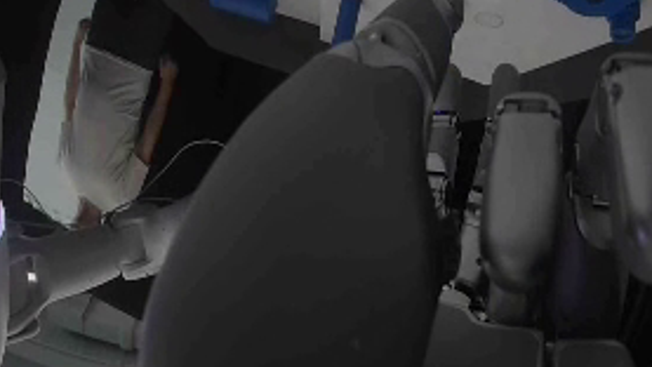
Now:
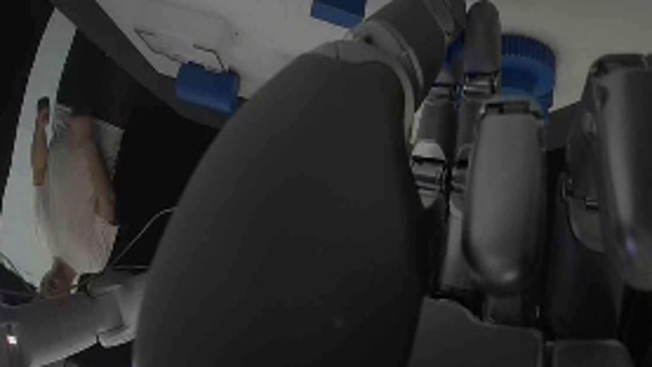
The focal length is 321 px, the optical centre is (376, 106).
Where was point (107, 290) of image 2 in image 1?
[131, 222]
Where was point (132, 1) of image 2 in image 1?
out of view
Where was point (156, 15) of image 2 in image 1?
out of view
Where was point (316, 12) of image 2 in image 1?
out of view
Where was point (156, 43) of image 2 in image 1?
out of view
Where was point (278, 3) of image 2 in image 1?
out of view
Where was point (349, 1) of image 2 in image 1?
out of view
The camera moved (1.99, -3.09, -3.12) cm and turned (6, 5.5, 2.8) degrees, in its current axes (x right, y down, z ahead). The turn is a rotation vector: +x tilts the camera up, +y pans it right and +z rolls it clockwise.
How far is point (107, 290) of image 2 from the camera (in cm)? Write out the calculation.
In image 1: (131, 222)
Lens distortion: too large to triangulate
Depth ≈ 42.3 cm
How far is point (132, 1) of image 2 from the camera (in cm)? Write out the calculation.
In image 1: out of view, so can't triangulate
Depth ≈ 19.8 cm
